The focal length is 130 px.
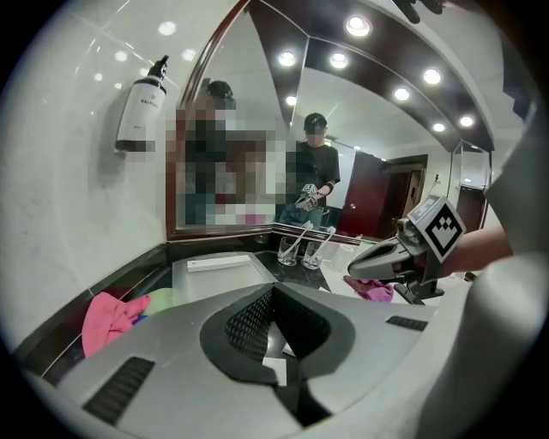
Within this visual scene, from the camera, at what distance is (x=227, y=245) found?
442 mm

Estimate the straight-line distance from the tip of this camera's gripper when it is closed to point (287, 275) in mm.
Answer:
366

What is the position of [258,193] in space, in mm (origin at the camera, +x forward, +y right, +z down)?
(461, -44, -90)

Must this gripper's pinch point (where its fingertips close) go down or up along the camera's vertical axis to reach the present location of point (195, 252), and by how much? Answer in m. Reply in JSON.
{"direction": "down", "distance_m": 0.057}

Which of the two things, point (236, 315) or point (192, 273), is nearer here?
point (236, 315)

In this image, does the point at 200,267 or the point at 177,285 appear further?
the point at 200,267

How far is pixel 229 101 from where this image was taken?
29.5 cm

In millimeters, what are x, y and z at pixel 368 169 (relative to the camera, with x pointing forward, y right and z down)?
(1725, 1581, -794)

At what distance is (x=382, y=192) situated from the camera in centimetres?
177.4

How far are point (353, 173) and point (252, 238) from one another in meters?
2.052

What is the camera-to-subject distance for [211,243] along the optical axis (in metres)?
0.400

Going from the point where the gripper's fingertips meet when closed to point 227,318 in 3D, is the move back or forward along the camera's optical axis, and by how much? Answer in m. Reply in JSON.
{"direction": "back", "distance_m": 0.055}

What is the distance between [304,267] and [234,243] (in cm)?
29.2

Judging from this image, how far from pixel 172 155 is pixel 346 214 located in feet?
7.420

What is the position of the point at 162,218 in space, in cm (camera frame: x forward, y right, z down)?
(27.8, -28.1, 0.0)

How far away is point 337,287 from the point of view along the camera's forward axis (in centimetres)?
40.3

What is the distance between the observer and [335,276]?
18.45 inches

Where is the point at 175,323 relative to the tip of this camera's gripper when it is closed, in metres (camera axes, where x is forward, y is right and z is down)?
(-0.067, -0.054, -0.003)

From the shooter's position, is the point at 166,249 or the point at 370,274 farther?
the point at 166,249

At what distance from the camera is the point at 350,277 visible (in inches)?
17.39

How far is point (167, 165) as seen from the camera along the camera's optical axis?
25.2cm

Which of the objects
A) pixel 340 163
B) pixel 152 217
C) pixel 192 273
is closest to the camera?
pixel 152 217

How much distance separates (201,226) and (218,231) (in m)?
0.058

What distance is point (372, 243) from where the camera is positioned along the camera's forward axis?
1.681 feet

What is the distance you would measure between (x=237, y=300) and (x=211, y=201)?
0.347 meters

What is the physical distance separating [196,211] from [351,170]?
2262mm

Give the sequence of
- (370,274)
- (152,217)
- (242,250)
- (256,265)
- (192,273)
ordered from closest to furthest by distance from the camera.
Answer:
1. (370,274)
2. (152,217)
3. (192,273)
4. (256,265)
5. (242,250)
